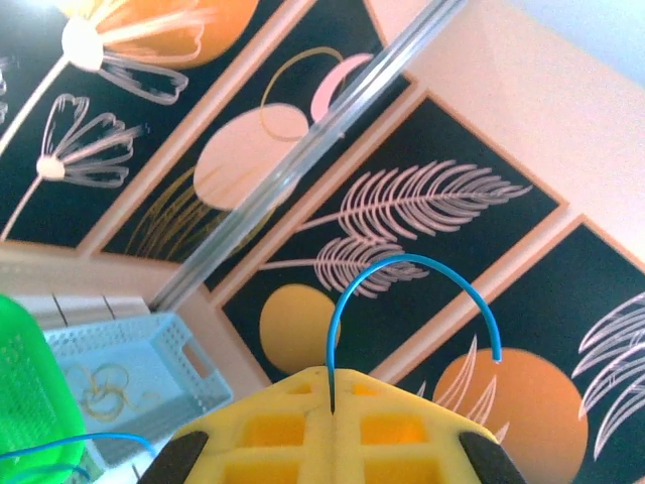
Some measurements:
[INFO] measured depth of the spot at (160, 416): 67 cm
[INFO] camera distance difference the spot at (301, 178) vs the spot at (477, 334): 17 cm
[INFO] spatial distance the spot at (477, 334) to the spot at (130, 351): 61 cm
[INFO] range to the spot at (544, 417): 61 cm
